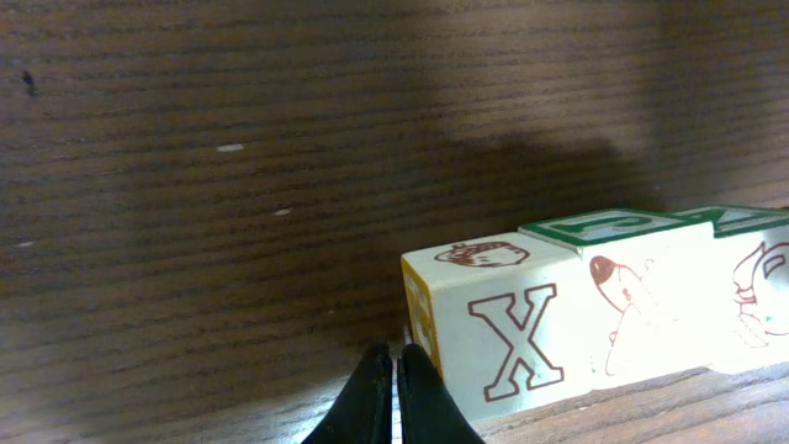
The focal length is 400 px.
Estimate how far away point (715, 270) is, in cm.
8.7
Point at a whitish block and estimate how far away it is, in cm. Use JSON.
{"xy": [497, 300], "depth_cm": 7.9}
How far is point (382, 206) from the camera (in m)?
0.10
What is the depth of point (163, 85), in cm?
8.4
